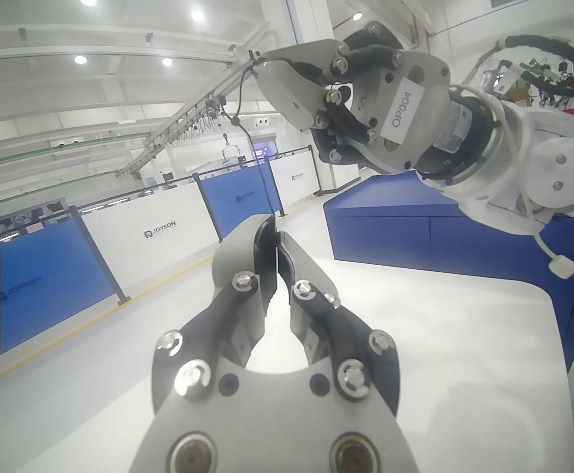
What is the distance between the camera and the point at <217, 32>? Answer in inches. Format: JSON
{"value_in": 156.6}
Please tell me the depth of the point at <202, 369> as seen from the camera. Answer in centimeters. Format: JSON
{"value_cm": 6.1}
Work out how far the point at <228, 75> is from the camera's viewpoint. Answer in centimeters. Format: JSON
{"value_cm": 425.7}
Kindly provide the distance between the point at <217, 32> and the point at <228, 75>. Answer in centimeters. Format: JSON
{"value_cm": 80.1}
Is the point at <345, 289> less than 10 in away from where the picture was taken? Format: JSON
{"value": false}
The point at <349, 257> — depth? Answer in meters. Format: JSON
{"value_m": 0.727}
